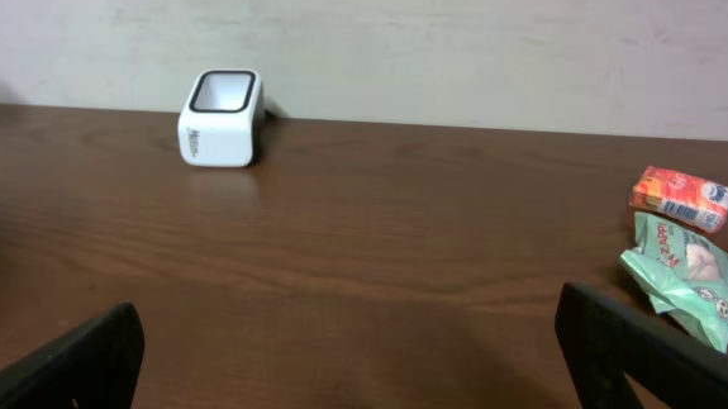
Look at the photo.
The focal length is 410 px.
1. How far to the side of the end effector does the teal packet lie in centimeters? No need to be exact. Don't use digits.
Right twenty-six centimetres
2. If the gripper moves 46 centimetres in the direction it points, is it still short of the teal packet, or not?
No
